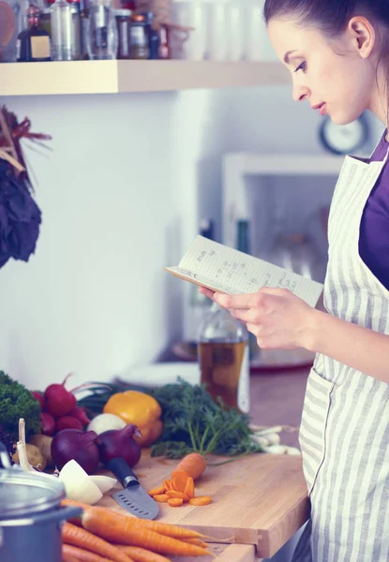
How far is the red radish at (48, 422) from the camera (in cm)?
240.3
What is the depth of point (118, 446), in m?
2.37
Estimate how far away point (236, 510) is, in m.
2.28
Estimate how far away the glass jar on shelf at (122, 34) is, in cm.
247.8
